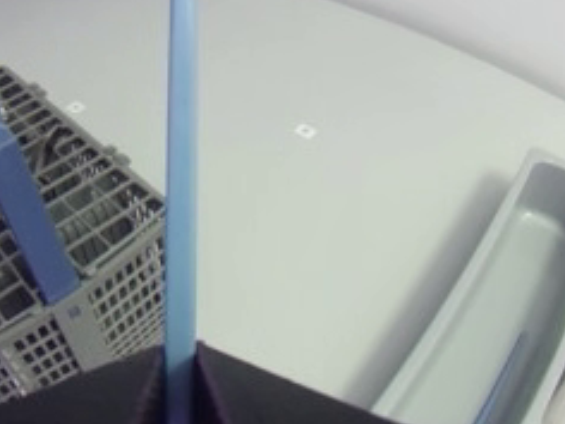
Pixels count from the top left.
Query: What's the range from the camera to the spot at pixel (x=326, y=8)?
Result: Maybe 691 mm.
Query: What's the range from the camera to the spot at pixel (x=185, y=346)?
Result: Maybe 92 mm.
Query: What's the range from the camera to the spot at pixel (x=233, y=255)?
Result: Maybe 414 mm.
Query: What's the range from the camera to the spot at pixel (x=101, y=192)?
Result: Maybe 286 mm.
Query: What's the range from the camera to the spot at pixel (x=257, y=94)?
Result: Maybe 551 mm.
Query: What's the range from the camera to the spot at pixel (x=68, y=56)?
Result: Maybe 595 mm.
